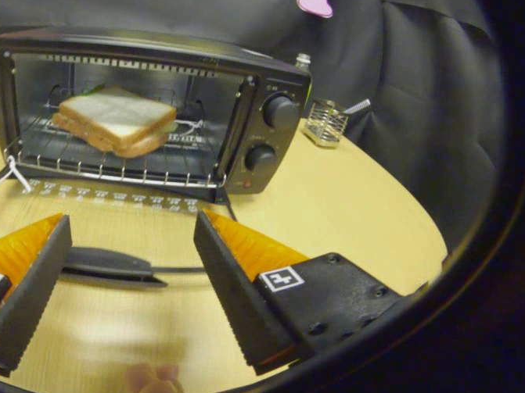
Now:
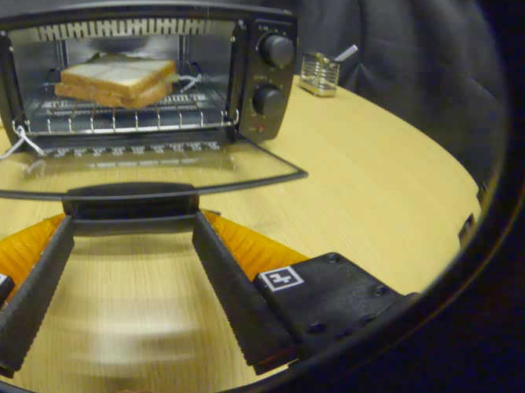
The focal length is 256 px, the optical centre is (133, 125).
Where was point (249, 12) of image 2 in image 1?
[261, 68]
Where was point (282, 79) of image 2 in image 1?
[279, 141]
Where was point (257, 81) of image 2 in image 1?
[253, 141]
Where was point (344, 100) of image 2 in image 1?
[344, 153]
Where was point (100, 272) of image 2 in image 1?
[62, 298]
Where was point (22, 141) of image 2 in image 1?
moved
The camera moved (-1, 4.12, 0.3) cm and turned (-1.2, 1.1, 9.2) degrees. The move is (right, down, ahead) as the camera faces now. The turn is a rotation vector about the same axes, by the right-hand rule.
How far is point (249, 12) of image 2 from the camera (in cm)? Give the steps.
Match in image 1: (261, 68)
Lens distortion: too large to triangulate
Depth by eye ≈ 19.8 cm
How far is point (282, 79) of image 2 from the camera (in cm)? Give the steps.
Match in image 1: (279, 141)
Lens distortion: too large to triangulate
Depth by eye ≈ 22.8 cm
